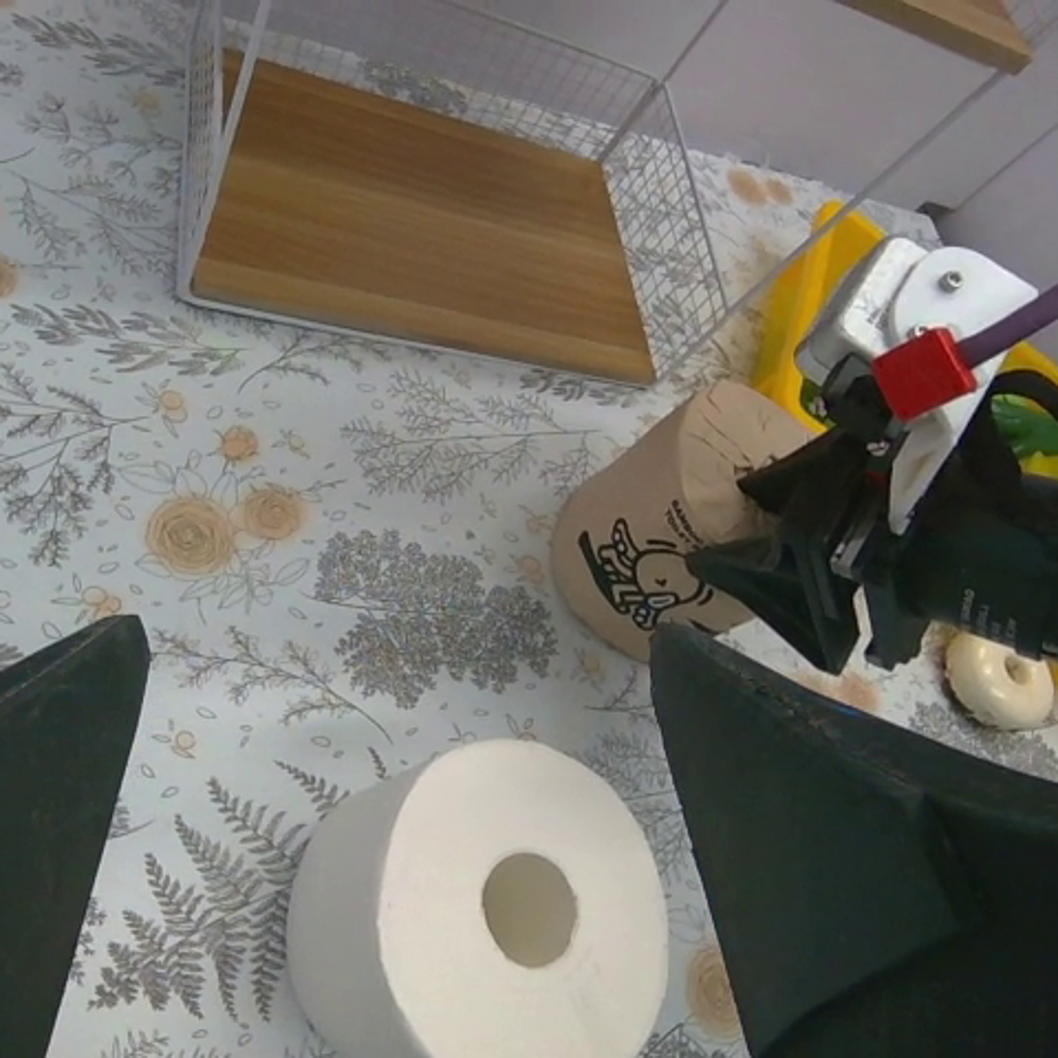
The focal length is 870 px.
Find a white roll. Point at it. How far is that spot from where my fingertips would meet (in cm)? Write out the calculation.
Where the fingertips would meet: pixel (395, 642), depth: about 14.9 cm
White roll: pixel (488, 915), depth: about 28.6 cm
Ahead = object depth - fingertip depth = 28.6 - 14.9 = 13.7 cm
Right of the fingertips: about 2.9 cm
Down from the fingertips: about 10.8 cm
Total distance = sqrt(ahead^2 + right^2 + down^2) = sqrt(13.7^2 + 2.9^2 + 10.8^2) = 17.7 cm
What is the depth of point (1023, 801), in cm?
7.3
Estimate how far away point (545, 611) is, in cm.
45.3
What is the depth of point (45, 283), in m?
0.416
